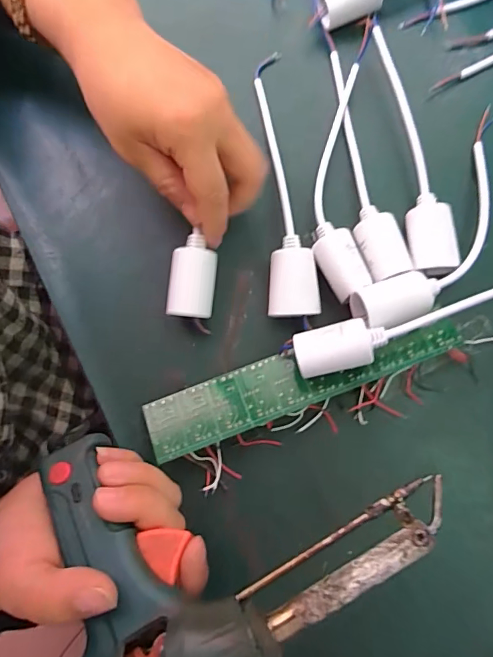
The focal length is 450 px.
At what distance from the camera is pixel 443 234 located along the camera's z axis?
0.29m

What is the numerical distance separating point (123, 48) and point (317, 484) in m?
0.28

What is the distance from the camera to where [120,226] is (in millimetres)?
317

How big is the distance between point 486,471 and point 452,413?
41 millimetres

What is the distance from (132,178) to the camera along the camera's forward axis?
325 mm

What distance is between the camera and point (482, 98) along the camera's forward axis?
0.33m

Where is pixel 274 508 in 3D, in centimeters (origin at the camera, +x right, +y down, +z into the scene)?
(1.7, 11.3, 27.8)

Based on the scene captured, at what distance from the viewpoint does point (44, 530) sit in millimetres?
224

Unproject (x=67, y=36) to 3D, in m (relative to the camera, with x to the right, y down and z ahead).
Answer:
(-0.099, -0.160, 0.246)

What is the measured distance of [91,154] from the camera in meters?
0.34

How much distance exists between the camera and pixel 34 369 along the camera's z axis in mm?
324

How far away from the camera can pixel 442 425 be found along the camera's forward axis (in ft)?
0.94

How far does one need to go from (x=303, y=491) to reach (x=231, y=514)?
0.154 ft

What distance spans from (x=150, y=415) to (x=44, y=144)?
22.3cm

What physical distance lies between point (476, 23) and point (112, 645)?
46.1cm

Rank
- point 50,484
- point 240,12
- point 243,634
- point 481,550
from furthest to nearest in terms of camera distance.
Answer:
point 240,12
point 481,550
point 50,484
point 243,634

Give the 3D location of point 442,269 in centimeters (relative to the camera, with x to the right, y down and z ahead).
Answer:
(12.5, -3.7, 28.5)

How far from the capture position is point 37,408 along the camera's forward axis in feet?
1.05

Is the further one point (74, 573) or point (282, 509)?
point (282, 509)

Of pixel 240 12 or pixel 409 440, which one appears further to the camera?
pixel 240 12

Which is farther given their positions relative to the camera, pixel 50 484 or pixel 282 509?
pixel 282 509

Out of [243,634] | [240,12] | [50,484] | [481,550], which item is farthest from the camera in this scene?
[240,12]
